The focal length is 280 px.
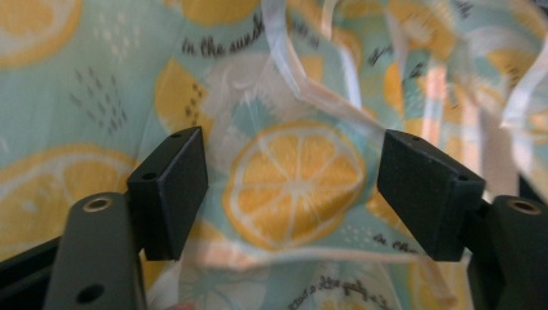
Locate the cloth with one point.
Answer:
(291, 175)

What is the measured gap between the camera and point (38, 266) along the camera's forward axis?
6.4cm

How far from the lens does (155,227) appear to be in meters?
0.079

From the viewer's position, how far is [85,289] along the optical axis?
49 mm

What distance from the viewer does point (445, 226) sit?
7.7 centimetres

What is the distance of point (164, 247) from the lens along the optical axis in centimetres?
8.1

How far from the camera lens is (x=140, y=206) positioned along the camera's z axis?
76mm
